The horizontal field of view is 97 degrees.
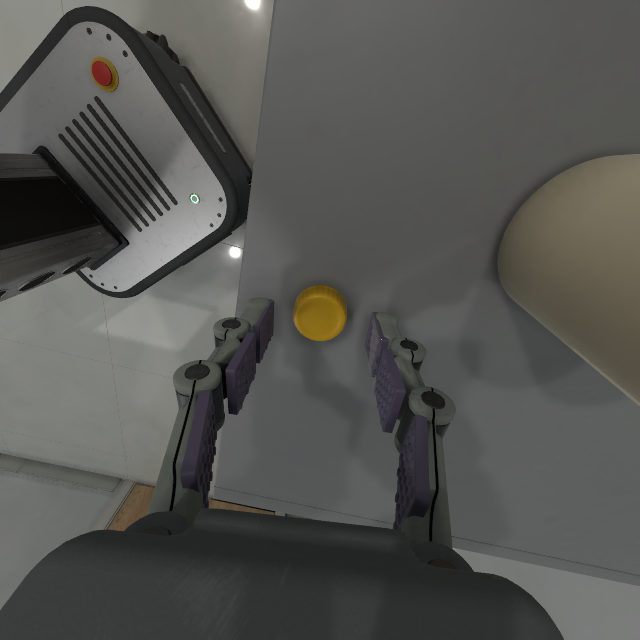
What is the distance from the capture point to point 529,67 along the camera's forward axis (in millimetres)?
112

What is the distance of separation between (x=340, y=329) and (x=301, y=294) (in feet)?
0.099

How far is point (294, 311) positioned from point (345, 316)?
0.029 meters

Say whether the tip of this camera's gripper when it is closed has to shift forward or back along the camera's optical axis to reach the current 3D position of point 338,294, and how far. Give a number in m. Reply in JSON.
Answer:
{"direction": "forward", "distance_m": 0.022}

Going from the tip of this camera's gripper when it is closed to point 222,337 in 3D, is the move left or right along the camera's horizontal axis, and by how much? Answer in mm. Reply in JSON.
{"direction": "left", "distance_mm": 40}

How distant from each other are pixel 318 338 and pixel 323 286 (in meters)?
0.030

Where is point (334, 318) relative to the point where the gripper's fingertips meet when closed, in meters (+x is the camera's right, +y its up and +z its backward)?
(0.008, 0.011, -0.018)

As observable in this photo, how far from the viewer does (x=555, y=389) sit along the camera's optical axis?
0.188 metres

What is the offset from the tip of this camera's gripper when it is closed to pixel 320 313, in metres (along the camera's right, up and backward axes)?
(0.001, 0.014, -0.017)

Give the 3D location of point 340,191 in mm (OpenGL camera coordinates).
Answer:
(10, 63, -138)

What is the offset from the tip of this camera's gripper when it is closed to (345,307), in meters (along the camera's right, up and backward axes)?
(0.015, 0.017, -0.020)

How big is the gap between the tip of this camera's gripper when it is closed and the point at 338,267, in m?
0.044

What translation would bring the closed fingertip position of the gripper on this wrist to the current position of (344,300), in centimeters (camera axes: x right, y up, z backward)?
(1.5, 2.1, -2.5)

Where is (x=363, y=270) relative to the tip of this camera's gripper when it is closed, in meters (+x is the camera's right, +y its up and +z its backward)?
(0.025, 0.037, -0.017)

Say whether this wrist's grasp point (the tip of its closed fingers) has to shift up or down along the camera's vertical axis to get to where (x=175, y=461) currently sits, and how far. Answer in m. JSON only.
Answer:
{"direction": "down", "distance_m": 0.024}

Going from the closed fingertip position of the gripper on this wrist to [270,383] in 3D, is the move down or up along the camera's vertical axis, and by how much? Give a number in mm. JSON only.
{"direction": "down", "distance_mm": 36}

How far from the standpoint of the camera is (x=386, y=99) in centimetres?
12.0

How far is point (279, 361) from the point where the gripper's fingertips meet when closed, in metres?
0.061

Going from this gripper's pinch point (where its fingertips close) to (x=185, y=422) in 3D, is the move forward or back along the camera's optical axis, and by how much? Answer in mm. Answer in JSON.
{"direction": "back", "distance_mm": 63}

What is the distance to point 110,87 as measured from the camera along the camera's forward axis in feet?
1.635
